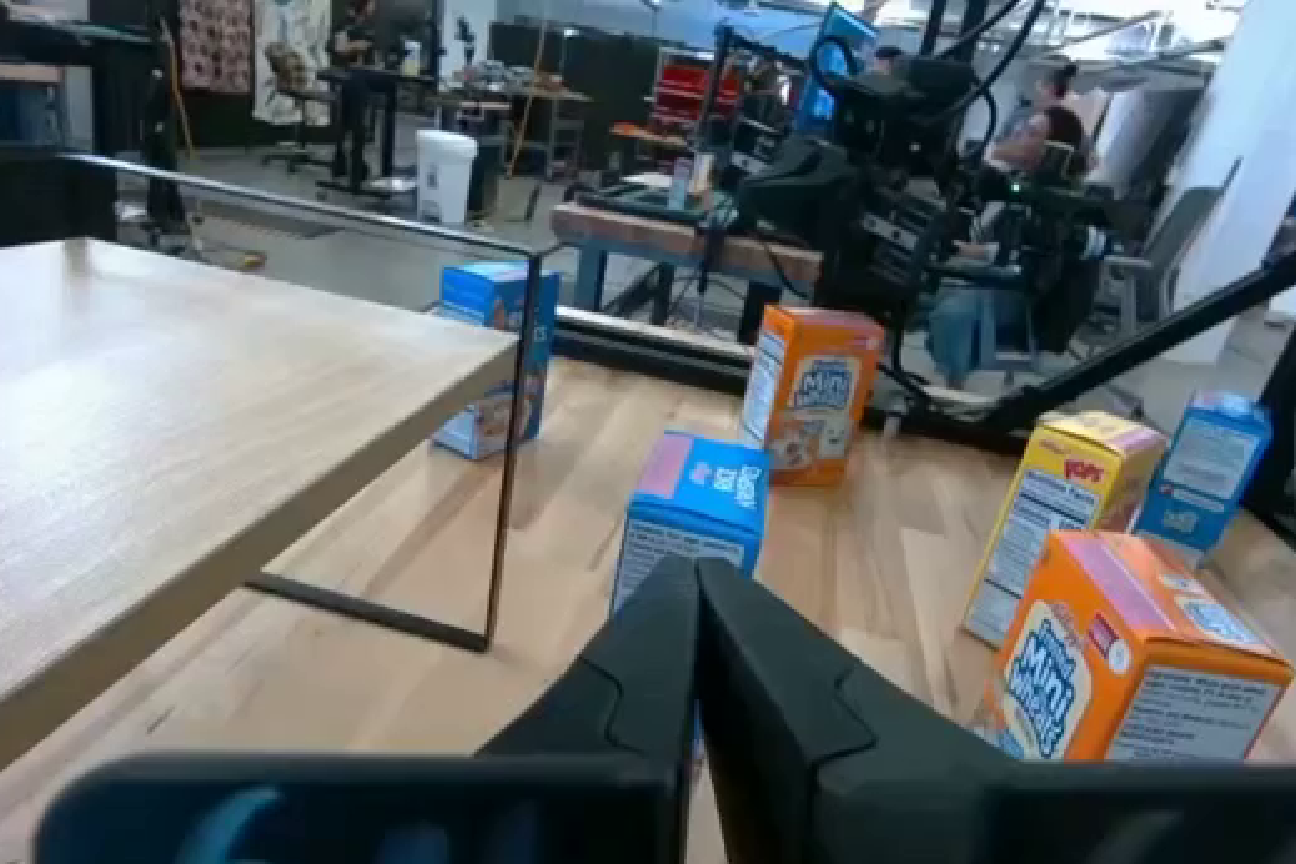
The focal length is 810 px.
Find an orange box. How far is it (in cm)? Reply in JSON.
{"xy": [815, 363], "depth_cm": 55.3}
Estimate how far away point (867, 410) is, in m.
0.74
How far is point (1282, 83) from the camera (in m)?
3.71
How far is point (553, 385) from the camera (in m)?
0.71
